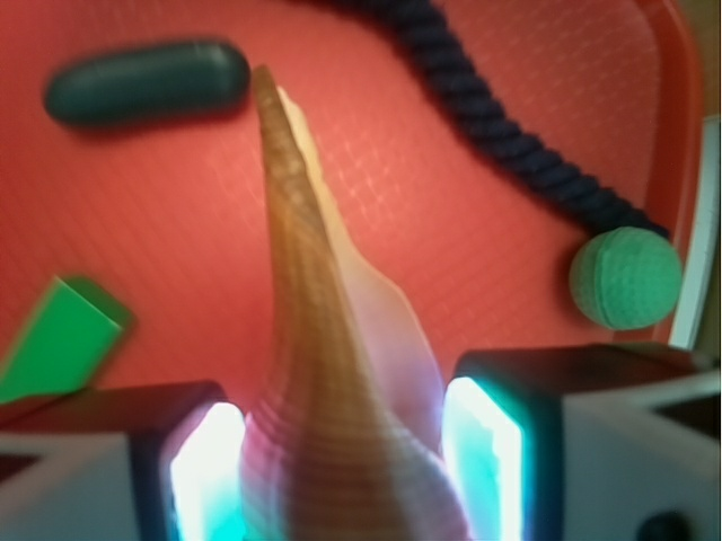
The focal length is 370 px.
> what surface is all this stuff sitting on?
It's all on a red, textured tray with a raised edge.
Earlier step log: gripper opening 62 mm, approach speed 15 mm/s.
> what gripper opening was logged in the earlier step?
The gripper opening was logged as 62 mm.
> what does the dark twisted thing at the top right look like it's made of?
Braided or twisted cord
> What is the distance between the camera and the red tray at (170, 215)? A rough figure will do. Say it as you would aloud.
fourteen centimetres
> Say how far the red tray at (170, 215) is from point (707, 114). A rough figure will do. Say it as you would aloud.
twenty-five centimetres
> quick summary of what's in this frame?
A gripper is at a brown and cream seashell, with a dark green capsule-shaped object, a green block, a dark rope and a green ball around it.
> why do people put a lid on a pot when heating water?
A lid keeps heat and steam in, so the water boils sooner.
